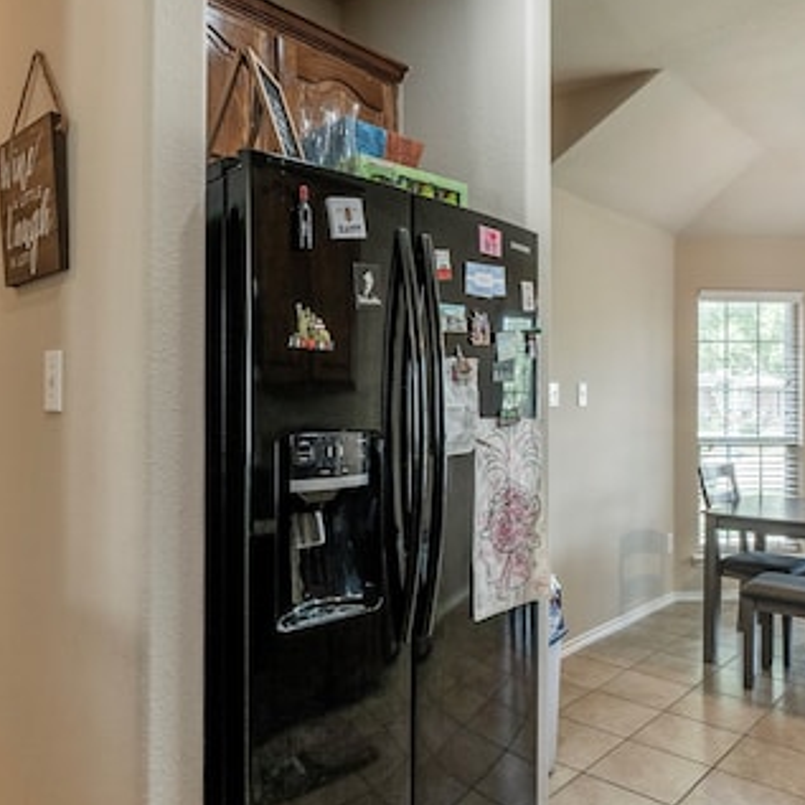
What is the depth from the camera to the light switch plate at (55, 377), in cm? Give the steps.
Edges: (53, 349), (53, 413)
True size parallel to the image plane ~ 12.7 cm
Size in pixels = 413 - 349 = 64 px
Focal length ~ 760 px
Distance = focal length * true size / size in pixels = 760 * 12.7 / 64 = 150.8 cm
